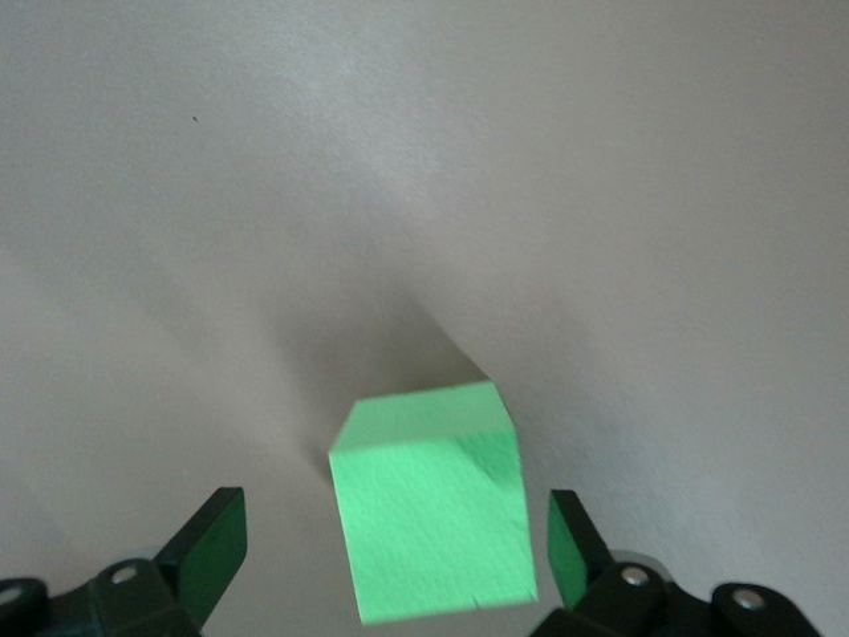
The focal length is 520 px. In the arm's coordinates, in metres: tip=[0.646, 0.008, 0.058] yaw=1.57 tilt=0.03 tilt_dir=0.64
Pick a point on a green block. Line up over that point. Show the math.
Green block: pixel (426, 467)
Going straight down, the gripper lands at: (396, 516)
Error right in the image ≈ 0.010 m
Error up in the image ≈ 0.016 m
Image right, in the arm's axes = (cos(yaw), sin(yaw)) = (cos(1.57), sin(1.57)) = (0.001, 1.000)
Image up, in the arm's axes = (-sin(yaw), cos(yaw)) = (-1.000, 0.001)
Move = error right × image right + error up × image up = 0.010 × (0.001, 1.000) + 0.016 × (-1.000, 0.001) = (-0.016, 0.010) m
New position = tip + move = (0.646, 0.008) + (-0.016, 0.010) = (0.630, 0.018) m
Distance to move = √((-0.016)² + 0.010²) = 0.019 m
Lined up before moving (within 0.02 m)? 0.019 < 0.02, so yes
